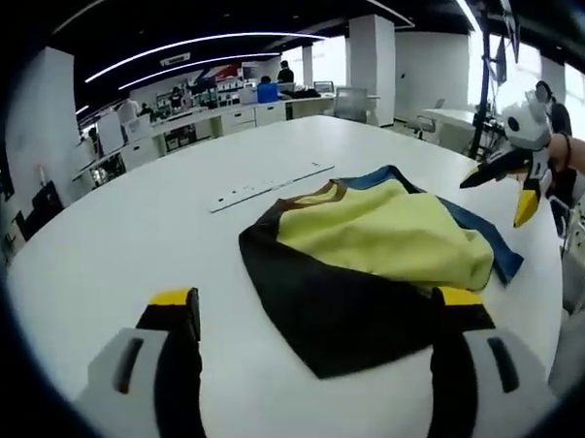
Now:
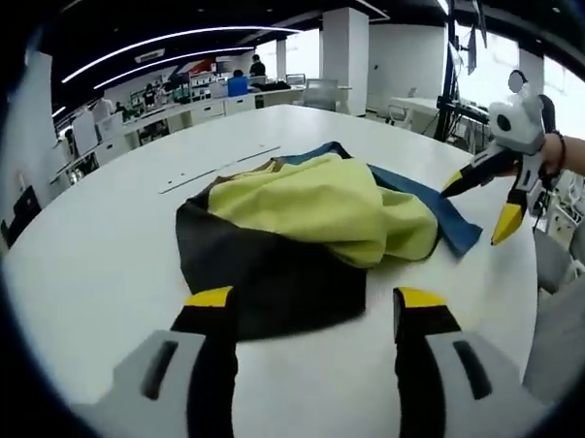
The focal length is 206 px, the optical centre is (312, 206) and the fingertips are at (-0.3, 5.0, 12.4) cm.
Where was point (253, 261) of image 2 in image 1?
[343, 300]
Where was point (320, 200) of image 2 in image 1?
[408, 239]
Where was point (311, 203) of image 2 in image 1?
[401, 242]
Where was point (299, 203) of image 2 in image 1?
[391, 244]
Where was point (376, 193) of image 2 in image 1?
[460, 235]
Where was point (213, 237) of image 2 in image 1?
[293, 272]
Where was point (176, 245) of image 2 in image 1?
[245, 274]
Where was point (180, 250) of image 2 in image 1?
[255, 282]
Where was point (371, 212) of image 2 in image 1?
[454, 253]
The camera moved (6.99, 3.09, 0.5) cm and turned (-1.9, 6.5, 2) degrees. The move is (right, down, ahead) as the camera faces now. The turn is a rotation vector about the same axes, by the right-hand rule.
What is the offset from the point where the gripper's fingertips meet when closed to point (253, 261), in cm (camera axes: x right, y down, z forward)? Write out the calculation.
Same point in image 1: (343, 300)
Lens distortion: too large to triangulate
Estimated depth ~ 17.0 cm
Right of the camera ~ -5.2 cm
Down from the camera ~ 4.8 cm
Offset = (right, down, depth) - fingertips = (-5.2, 4.8, 17.0) - (-0.3, 5.0, 12.4) = (-4.9, -0.2, 4.6) cm
Between the fingers? no
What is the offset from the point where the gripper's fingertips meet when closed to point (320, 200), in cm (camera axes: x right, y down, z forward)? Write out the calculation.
Same point in image 1: (408, 239)
Lens distortion: too large to triangulate
Estimated depth ~ 18.2 cm
Right of the camera = (x - centre x) * depth / focal length = (320 - 312) * 18.2 / 206 = 0.7 cm
Down from the camera = (y - centre y) * depth / focal length = (200 - 206) * 18.2 / 206 = -0.5 cm
Offset = (right, down, depth) - fingertips = (0.7, -0.5, 18.2) - (-0.3, 5.0, 12.4) = (1.0, -5.5, 5.8) cm
Between the fingers? no
